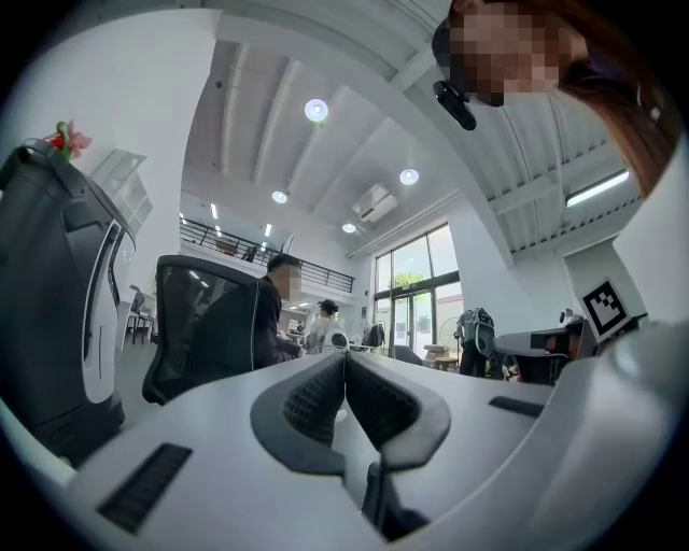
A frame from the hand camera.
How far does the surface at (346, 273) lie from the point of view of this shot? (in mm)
7688 mm
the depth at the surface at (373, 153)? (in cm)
433.1 cm
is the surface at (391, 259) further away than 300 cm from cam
yep
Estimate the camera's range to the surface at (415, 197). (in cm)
540.2 cm
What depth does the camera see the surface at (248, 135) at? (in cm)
384.2 cm
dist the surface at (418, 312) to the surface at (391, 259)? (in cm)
250.7 cm
